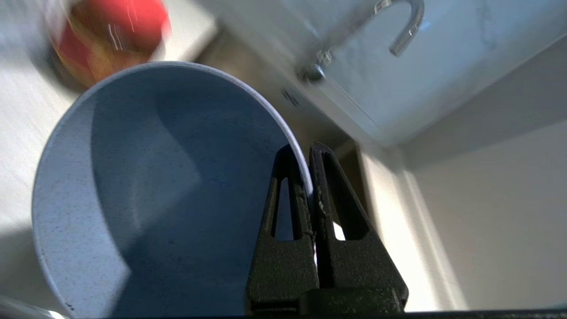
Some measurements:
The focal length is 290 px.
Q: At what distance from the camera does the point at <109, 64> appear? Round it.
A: 12 in
